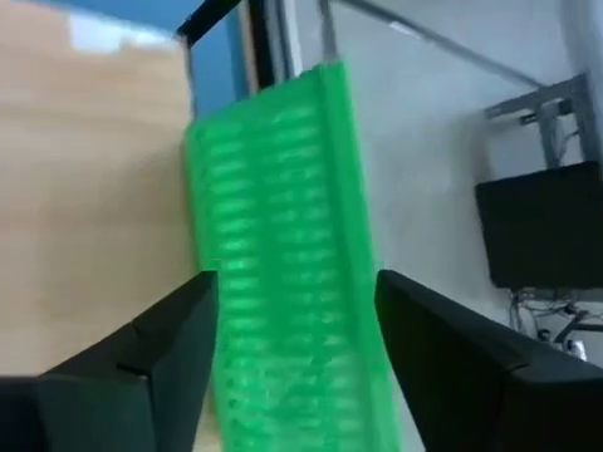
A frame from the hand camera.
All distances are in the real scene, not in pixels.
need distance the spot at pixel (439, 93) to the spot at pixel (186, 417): 223 centimeters.
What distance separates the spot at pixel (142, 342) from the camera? 7 centimeters.
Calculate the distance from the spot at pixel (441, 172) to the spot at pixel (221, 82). 191 centimeters.
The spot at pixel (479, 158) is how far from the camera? 229 centimeters.
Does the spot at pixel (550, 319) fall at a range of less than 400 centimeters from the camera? Yep.
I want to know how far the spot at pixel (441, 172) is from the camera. 200 centimeters.
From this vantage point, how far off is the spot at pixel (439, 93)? 208 centimeters.
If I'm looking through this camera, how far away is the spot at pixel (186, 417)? 8 centimeters.
